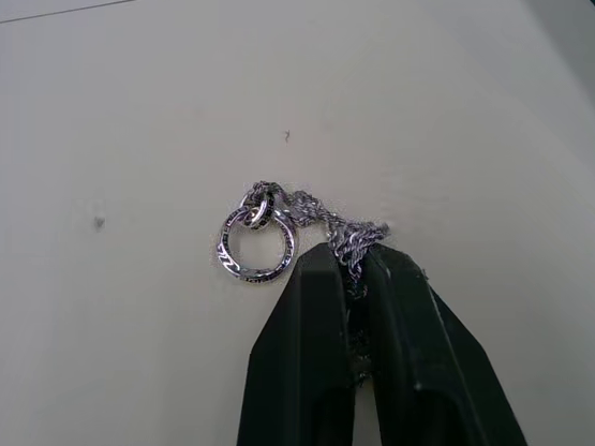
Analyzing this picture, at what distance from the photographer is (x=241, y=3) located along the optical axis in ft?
0.509

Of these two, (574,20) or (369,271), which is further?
(574,20)

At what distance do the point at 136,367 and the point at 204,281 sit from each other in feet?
0.079

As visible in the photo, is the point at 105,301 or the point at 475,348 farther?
the point at 105,301

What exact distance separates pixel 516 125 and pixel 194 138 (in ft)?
0.307

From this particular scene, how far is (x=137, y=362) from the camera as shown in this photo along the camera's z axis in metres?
0.097

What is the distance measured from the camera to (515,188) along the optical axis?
0.108 metres

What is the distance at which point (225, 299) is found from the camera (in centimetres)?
10.2

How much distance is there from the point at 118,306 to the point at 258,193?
0.044m

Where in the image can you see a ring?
(256, 247)

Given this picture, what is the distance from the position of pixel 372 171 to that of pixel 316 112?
2.7cm

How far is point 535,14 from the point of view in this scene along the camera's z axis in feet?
0.448

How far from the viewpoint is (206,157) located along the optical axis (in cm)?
12.2

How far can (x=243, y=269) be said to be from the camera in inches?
4.07

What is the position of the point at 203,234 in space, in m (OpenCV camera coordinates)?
(-0.024, 0.003, 0.111)

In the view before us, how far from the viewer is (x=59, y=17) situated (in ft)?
0.530

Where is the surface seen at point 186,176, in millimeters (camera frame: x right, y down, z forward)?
(-31, -13, 120)

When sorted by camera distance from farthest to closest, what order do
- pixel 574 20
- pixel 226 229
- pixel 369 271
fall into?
pixel 574 20, pixel 226 229, pixel 369 271
